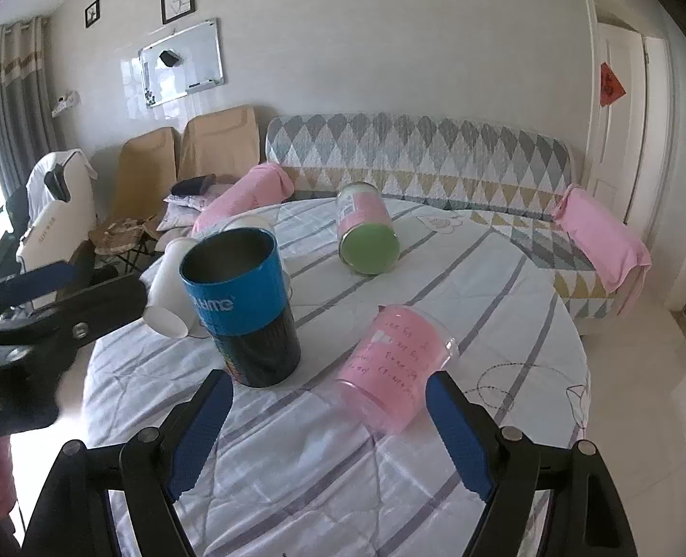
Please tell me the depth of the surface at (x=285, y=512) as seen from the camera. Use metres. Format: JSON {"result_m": 0.132}
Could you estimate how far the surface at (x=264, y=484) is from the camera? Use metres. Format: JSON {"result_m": 0.147}
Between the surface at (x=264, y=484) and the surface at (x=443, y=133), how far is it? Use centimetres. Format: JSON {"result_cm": 140.5}
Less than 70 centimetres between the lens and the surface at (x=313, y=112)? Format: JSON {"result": false}
